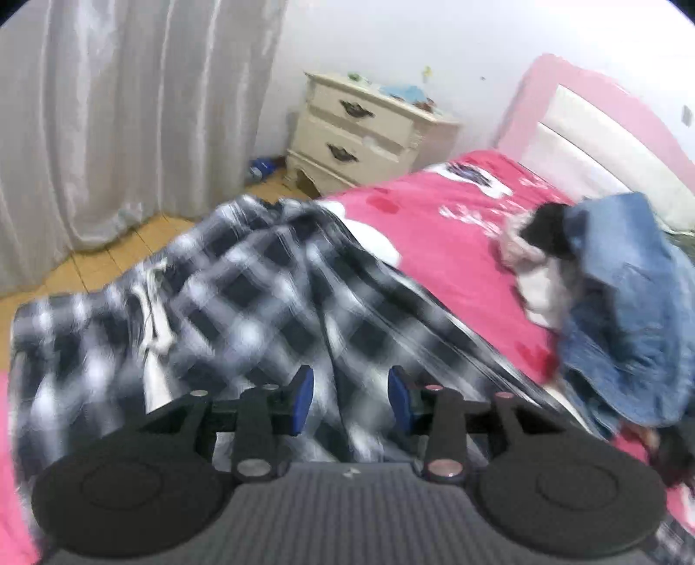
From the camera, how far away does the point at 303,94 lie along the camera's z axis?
1211 mm

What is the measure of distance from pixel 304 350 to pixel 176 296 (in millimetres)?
113

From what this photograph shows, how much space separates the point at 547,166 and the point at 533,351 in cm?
101.0

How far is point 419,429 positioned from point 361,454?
11.9 centimetres

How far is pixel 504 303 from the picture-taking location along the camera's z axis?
38.1 cm

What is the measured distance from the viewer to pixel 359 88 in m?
0.998

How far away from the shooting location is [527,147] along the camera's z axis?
1.010 metres

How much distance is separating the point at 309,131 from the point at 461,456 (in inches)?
53.91

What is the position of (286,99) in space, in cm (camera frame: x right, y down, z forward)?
(-29.0, -88.3, 121.9)

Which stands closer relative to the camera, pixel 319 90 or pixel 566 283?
pixel 566 283

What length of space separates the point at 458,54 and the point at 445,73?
10.7cm

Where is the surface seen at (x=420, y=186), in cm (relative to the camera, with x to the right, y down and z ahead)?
(12.0, -20.1, 54.4)

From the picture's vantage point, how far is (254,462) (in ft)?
0.203

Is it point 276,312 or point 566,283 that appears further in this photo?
point 566,283

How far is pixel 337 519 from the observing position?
0.047m

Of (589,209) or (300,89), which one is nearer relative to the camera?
(589,209)

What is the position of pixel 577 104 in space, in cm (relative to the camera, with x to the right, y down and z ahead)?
(82.7, -72.1, 82.0)

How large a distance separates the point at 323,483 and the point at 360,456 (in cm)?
15.3

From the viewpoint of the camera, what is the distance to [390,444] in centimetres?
20.6

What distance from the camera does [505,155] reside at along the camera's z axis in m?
1.064

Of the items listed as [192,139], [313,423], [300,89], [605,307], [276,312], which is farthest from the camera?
[300,89]

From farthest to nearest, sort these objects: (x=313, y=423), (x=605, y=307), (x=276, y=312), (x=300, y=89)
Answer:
1. (x=300, y=89)
2. (x=605, y=307)
3. (x=276, y=312)
4. (x=313, y=423)

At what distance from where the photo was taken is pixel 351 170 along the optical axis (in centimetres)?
119.2
